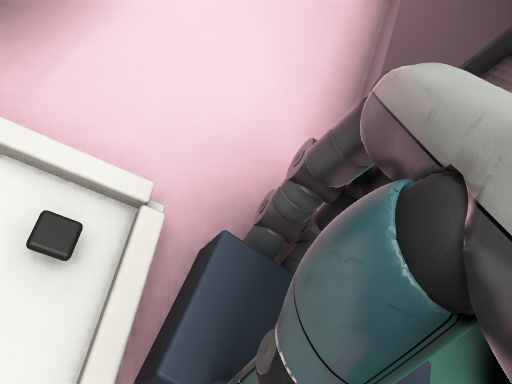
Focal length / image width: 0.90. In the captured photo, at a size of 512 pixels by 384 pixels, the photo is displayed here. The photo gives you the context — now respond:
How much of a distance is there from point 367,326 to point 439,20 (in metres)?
0.240

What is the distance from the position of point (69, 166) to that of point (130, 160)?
0.136 ft

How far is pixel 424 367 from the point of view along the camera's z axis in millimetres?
233

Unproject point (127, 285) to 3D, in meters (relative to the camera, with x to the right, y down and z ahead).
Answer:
(-0.051, 0.037, 0.182)

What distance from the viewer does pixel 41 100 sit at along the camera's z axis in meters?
0.221

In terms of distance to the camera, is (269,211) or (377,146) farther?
(269,211)

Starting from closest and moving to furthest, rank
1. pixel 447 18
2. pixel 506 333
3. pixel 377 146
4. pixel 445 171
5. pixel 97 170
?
pixel 506 333 → pixel 445 171 → pixel 377 146 → pixel 97 170 → pixel 447 18

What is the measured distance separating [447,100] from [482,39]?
0.131 metres

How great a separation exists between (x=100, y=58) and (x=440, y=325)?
0.221 metres

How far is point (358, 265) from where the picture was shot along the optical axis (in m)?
0.099

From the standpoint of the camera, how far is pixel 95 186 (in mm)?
199

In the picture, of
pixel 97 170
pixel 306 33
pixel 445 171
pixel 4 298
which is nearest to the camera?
pixel 445 171

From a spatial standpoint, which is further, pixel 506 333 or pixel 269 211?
pixel 269 211

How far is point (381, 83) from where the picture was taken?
14.8 centimetres

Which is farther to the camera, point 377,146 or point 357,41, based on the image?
point 357,41

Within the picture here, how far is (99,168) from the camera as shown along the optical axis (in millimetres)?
199

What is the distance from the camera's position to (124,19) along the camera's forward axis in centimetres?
27.1

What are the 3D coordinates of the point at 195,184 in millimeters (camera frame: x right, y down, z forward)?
(-32, -4, 244)

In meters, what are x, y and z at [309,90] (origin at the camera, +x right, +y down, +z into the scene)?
(0.038, -0.073, 0.331)

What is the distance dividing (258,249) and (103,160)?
0.081 meters

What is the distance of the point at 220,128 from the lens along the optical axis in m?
0.271

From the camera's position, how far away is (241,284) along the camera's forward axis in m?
0.200
